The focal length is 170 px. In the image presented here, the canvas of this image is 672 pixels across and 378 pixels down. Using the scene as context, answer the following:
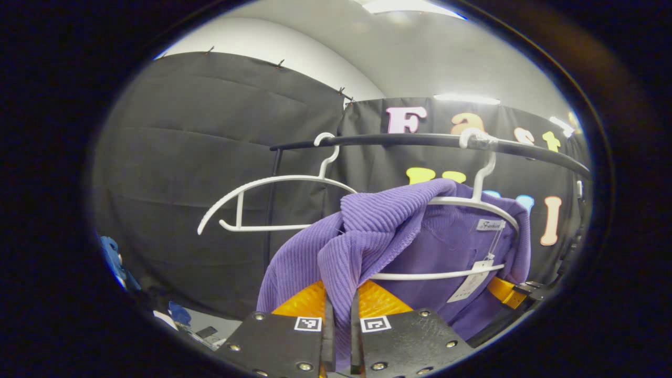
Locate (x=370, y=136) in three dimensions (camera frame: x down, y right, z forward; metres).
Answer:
(-0.096, 0.052, 0.245)

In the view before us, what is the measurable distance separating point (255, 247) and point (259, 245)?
0.027 m

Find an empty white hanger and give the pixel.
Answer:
(273, 202)

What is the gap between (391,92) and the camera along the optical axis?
2509 millimetres

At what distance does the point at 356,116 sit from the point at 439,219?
121.8cm

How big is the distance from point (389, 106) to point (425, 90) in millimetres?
2056

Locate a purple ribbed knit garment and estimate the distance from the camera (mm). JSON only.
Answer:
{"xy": [399, 231], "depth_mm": 121}

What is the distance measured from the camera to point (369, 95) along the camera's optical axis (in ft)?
7.055

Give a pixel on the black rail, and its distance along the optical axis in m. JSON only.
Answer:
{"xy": [420, 139], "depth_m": 0.198}

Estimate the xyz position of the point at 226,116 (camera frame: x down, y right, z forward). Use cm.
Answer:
(-44.1, -58.0, 65.1)

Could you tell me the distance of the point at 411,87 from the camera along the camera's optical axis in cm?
218.2

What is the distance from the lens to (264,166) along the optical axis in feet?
2.752

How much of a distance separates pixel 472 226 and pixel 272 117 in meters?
1.032

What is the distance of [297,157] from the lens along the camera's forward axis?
97.6cm

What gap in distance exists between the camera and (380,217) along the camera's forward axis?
116mm

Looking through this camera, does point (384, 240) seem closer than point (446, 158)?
Yes

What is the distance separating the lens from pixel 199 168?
587 mm

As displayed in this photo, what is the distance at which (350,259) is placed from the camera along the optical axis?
0.107 m

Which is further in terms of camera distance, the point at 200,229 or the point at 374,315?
the point at 200,229
